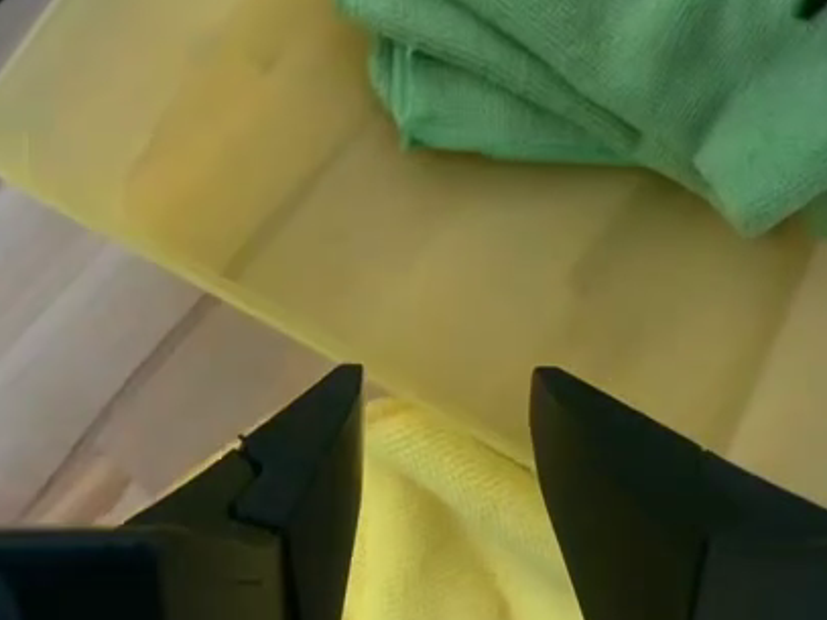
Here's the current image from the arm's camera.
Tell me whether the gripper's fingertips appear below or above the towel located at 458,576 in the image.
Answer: Above
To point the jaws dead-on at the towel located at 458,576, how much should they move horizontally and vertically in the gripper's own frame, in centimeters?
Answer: 0.9 centimeters right, 8.9 centimeters down
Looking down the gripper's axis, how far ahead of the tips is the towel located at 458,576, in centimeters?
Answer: 5.1 centimeters
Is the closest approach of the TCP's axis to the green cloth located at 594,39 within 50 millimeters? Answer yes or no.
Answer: No
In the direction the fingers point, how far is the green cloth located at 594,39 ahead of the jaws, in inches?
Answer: 5.0 inches
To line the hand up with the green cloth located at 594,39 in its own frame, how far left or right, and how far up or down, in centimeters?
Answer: 5.5 centimeters right, 5.6 centimeters up
